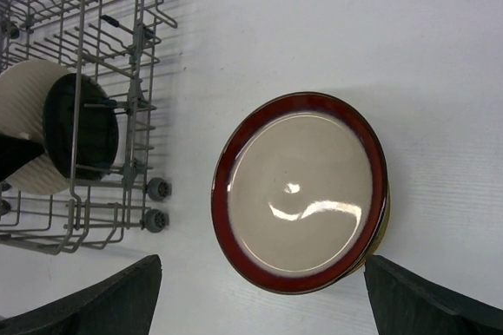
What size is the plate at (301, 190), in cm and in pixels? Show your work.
Actual size ≈ 19.7 cm
Opposite edges: (299, 93), (299, 292)
Size in pixels = 292 − 93 = 199 px
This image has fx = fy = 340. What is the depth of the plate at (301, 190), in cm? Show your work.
Distance = focal length × actual size / size in pixels = 340 × 19.7 / 199 = 33.7 cm
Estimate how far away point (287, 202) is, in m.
0.356
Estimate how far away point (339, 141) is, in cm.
32.8
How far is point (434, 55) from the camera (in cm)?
35.2
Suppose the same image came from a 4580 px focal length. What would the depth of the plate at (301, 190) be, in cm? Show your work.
Distance = focal length × actual size / size in pixels = 4580 × 19.7 / 199 = 453.4 cm
